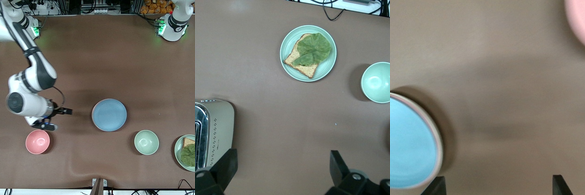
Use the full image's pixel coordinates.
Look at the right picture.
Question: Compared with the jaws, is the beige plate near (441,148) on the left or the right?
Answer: left

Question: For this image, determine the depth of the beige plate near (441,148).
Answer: 304 mm

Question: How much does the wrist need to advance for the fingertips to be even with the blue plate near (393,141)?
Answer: 164 mm

